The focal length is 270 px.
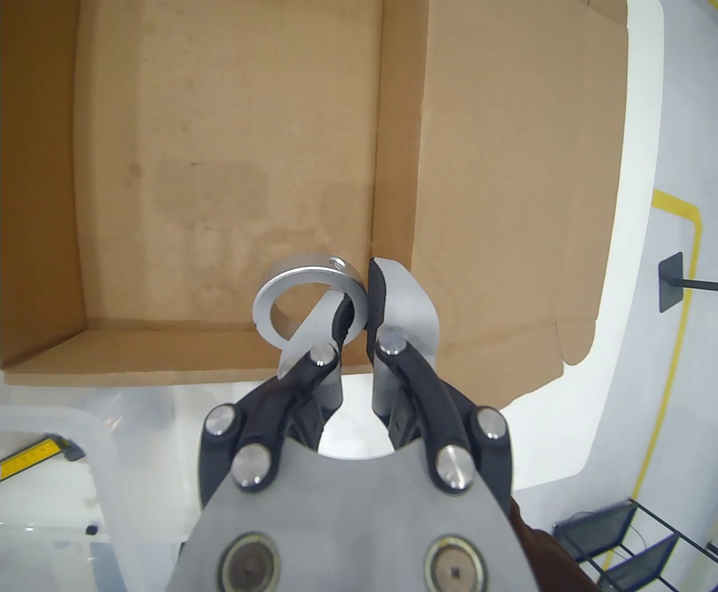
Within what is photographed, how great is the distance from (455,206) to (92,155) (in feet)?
0.759

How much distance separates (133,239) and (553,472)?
50.1cm

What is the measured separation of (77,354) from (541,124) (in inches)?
13.39

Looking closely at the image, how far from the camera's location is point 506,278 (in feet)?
0.662

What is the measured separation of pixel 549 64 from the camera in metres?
0.188

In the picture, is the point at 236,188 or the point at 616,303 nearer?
the point at 236,188

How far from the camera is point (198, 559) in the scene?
4.4 cm

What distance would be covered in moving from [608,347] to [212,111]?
0.453 meters

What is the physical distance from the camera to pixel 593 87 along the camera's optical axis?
8.99 inches

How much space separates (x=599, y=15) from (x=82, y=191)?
45.6 cm

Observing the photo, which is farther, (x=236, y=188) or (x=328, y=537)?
(x=236, y=188)

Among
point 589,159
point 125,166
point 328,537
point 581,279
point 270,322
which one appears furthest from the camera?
point 581,279

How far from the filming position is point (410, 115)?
15.1 cm

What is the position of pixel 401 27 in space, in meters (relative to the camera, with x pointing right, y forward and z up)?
(0.027, 0.158, 0.161)

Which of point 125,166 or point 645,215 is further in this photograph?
point 645,215

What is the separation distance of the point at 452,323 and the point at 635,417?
7.579 feet

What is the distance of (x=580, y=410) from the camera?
309 mm

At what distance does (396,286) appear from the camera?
100mm

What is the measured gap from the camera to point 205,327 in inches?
7.61

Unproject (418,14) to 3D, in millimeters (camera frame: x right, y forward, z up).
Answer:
(34, 140, 151)

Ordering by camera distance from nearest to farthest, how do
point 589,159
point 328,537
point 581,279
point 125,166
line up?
1. point 328,537
2. point 125,166
3. point 589,159
4. point 581,279

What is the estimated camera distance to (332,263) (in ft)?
0.365

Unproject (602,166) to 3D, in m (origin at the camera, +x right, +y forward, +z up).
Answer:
(0.238, 0.247, 0.116)
